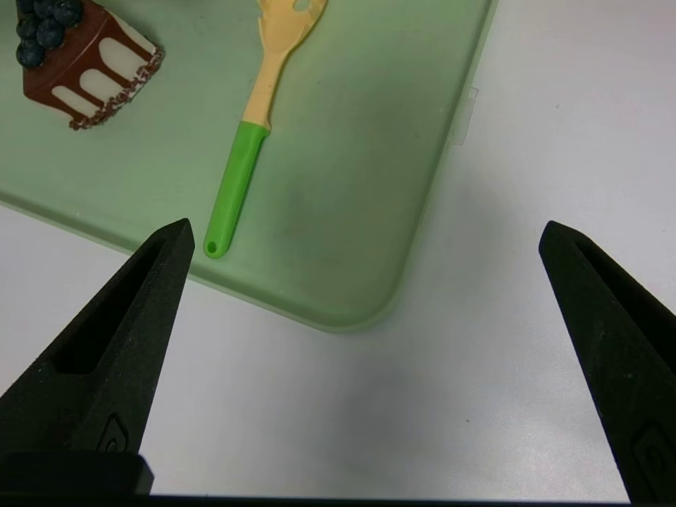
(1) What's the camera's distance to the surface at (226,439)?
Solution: 24.9 centimetres
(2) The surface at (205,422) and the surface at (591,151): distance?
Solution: 24.3 centimetres
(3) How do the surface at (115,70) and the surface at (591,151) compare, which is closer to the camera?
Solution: The surface at (591,151)
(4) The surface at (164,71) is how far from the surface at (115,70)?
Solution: 2.9 centimetres
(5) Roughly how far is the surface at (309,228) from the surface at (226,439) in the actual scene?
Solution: 12.5 centimetres
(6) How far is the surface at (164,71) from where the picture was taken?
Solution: 28.1 centimetres
